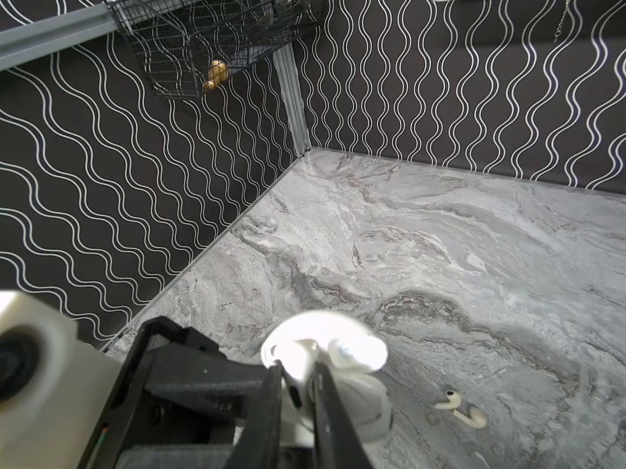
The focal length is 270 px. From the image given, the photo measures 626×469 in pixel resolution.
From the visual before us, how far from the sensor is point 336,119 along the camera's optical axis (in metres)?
0.73

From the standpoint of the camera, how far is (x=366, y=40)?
574 millimetres

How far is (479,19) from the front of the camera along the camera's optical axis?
1.514 feet

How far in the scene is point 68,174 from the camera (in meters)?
0.38

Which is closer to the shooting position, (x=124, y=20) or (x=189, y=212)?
(x=124, y=20)

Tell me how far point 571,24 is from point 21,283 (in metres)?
0.90

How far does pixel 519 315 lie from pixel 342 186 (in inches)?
15.46

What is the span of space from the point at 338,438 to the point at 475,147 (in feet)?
2.17

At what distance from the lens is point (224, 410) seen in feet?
0.43

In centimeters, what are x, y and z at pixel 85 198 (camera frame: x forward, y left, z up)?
(41.1, 37.2, 5.4)

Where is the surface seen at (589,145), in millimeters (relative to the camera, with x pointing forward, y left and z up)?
(490, -480, 146)

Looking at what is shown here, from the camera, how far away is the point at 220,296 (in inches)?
18.90

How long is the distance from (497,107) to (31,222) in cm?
80.8

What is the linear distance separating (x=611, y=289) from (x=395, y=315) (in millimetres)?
280

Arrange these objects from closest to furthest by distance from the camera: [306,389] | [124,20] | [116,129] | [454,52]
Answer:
[306,389], [124,20], [116,129], [454,52]

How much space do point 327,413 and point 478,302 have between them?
40.1 cm

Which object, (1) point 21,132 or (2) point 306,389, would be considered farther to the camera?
(1) point 21,132

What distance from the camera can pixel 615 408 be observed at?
299mm

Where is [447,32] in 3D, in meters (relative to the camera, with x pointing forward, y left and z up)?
(0.495, -0.246, 0.349)

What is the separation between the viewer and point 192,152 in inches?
21.54

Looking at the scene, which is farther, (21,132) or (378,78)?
(378,78)

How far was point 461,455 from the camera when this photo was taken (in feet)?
0.96

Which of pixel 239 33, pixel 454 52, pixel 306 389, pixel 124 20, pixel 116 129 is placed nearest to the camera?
pixel 306 389
